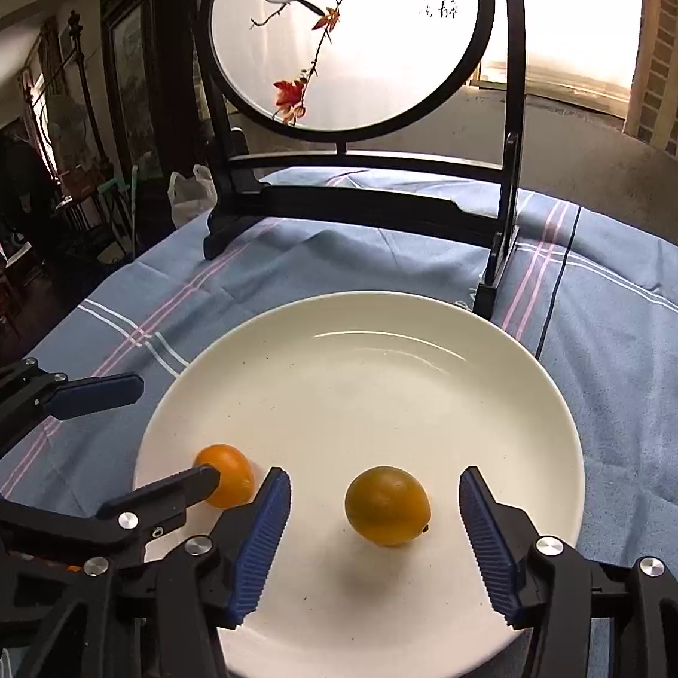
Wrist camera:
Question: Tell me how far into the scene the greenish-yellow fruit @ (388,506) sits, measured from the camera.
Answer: around 16 centimeters

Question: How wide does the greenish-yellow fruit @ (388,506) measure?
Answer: around 4 centimeters

